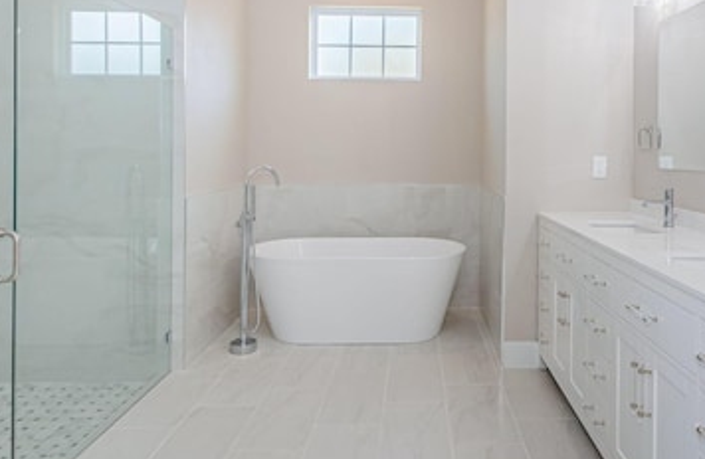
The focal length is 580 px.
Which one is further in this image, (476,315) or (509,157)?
(476,315)

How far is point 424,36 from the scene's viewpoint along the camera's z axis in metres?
4.29

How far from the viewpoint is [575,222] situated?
2.70 m

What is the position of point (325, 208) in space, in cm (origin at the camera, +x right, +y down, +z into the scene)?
(-18, -17, 452)

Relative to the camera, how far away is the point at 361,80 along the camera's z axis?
14.4ft

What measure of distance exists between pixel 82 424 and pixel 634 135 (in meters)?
2.98

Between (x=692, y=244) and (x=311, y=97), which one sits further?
(x=311, y=97)

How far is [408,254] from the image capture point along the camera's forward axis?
4.27 meters

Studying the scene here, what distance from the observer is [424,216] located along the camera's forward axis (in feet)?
14.6

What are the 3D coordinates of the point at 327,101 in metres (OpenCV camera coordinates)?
(-0.18, -0.99, 4.45)

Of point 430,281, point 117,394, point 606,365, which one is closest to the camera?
point 606,365

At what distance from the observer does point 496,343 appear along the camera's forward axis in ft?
11.8

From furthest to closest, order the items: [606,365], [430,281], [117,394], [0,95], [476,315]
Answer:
1. [476,315]
2. [430,281]
3. [117,394]
4. [0,95]
5. [606,365]

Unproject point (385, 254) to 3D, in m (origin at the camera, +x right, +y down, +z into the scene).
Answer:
(0.26, 0.17, 4.29)

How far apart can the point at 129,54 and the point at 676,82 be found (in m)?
2.69

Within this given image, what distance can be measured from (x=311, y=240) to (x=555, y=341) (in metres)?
2.02

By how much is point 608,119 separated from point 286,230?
99.1 inches

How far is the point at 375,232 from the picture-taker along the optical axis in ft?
14.8

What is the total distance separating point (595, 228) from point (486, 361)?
1.19 m

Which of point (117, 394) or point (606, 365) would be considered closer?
point (606, 365)

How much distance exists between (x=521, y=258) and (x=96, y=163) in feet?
7.27

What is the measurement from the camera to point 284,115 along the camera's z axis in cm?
448

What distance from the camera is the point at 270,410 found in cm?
288
